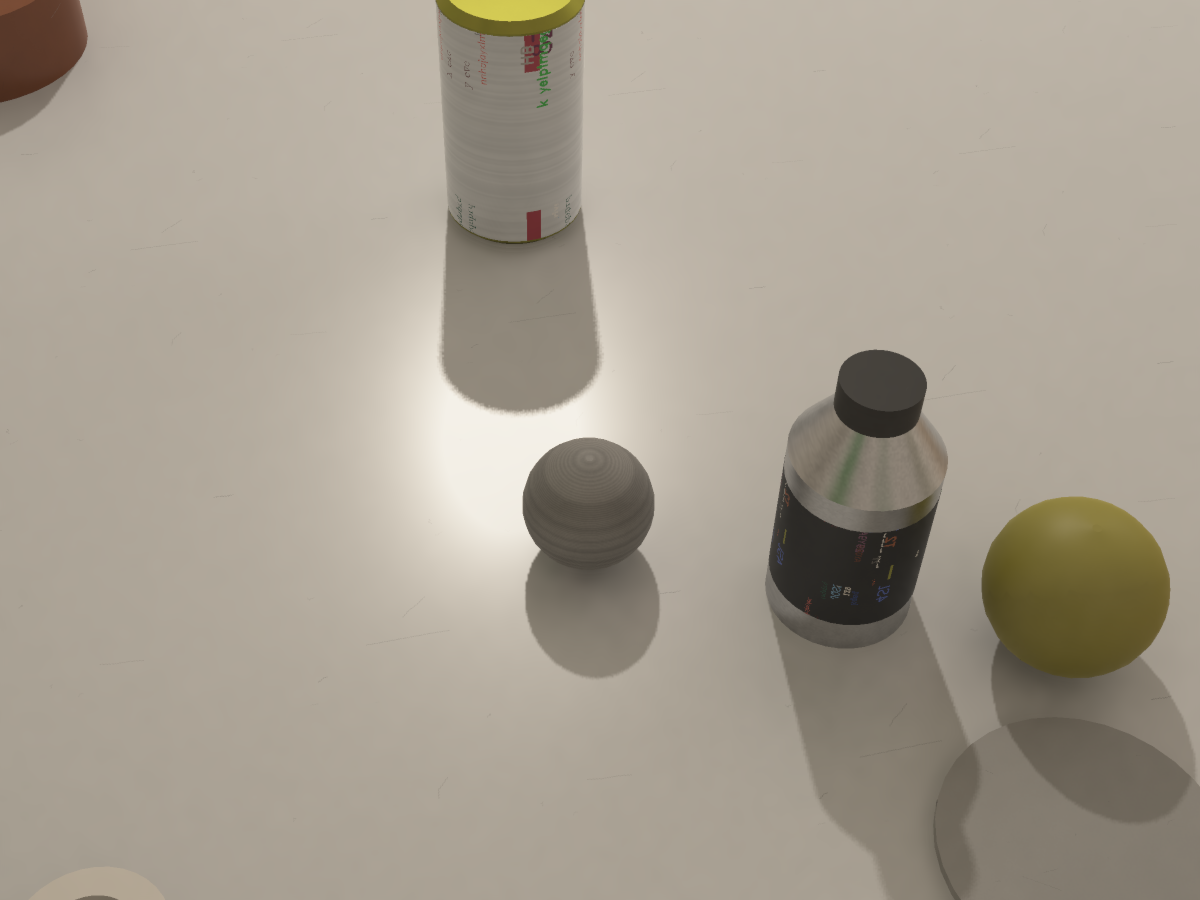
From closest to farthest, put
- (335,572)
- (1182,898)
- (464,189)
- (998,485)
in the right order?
(1182,898) → (335,572) → (998,485) → (464,189)

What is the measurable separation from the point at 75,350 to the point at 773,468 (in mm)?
314

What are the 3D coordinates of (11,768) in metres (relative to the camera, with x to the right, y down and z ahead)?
(-0.208, 0.113, 0.556)

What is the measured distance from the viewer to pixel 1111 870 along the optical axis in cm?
53.4

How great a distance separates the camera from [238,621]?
0.602 metres

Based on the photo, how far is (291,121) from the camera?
2.701 feet

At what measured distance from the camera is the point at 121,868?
510mm

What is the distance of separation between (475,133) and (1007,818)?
37.4 centimetres

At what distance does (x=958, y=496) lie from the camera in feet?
2.147

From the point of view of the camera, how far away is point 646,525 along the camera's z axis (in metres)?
0.602

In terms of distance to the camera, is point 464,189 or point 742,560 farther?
point 464,189

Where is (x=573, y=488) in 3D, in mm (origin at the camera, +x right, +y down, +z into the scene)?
(-10, 14, 588)

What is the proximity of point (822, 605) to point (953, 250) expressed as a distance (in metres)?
0.253

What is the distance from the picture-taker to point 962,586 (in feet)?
2.040

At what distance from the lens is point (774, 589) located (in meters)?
0.604

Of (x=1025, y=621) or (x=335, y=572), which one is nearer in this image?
(x=1025, y=621)

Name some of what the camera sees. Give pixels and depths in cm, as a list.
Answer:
- can (512, 114): 70.0 cm

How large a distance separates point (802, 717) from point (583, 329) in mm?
224
